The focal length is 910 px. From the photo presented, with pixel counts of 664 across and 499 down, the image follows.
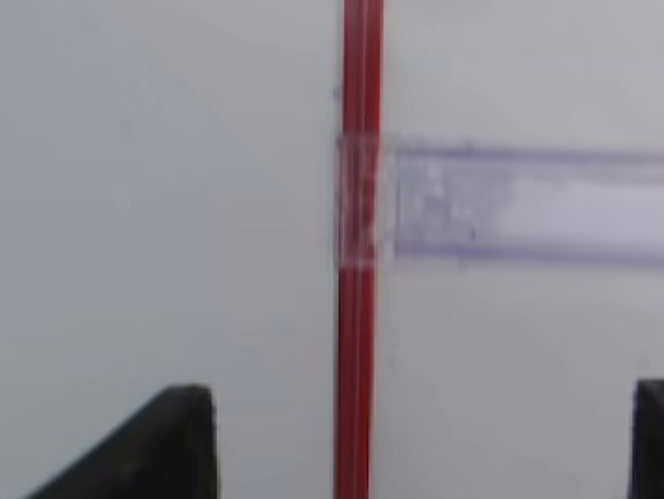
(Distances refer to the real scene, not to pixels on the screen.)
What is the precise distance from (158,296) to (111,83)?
2.48 inches

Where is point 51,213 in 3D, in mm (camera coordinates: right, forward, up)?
(-80, 273, 10)

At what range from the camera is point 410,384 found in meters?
0.28

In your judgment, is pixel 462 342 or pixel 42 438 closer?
pixel 462 342

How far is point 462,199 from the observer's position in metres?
0.25

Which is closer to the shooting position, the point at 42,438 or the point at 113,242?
the point at 113,242

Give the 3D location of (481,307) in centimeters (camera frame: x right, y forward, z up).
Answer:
(4.3, 26.3, -1.7)

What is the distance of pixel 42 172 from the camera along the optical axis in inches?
10.60

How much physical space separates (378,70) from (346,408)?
0.10 metres

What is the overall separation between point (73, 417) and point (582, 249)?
16.4cm

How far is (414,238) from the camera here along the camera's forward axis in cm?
26.0

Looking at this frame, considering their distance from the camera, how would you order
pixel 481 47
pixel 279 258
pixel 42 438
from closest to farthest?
pixel 481 47 → pixel 279 258 → pixel 42 438

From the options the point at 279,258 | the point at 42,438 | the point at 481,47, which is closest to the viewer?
the point at 481,47

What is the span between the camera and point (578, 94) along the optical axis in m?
0.24

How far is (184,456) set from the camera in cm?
10.8

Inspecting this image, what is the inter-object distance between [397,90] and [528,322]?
7.7 cm

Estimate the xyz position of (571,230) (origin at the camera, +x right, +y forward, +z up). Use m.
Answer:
(0.067, 0.252, 0.005)

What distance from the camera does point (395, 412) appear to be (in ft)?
0.91

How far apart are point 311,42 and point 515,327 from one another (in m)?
0.10

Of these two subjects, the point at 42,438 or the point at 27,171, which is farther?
the point at 42,438

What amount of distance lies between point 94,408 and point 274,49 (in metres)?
0.12

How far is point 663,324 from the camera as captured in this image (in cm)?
25.7

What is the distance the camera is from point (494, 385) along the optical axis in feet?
0.89
